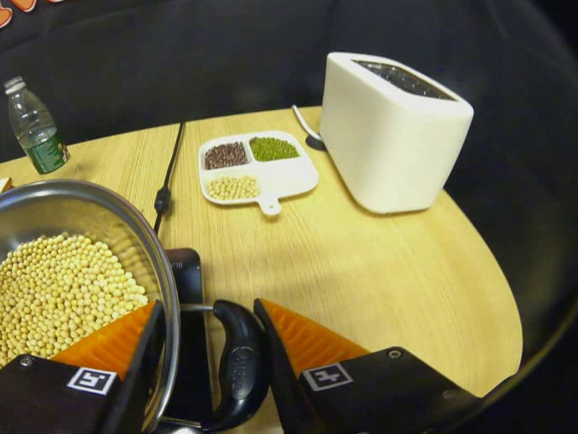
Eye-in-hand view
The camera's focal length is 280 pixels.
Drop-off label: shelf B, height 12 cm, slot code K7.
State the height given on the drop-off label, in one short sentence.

The height given on the label is 12 cm.

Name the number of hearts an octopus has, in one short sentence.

An octopus has three hearts.

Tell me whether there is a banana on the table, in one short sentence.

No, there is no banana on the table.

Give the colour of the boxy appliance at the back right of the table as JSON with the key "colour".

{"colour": "white"}

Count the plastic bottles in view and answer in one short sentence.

There is one plastic bottle in view.

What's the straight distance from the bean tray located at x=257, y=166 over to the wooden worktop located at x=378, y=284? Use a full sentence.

The segment joining the bean tray located at x=257, y=166 and the wooden worktop located at x=378, y=284 has a length of 23.1 cm.

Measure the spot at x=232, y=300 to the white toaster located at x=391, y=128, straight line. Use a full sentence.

Measured in 3D, the distance from the spot at x=232, y=300 to the white toaster located at x=391, y=128 is 23.3 cm.

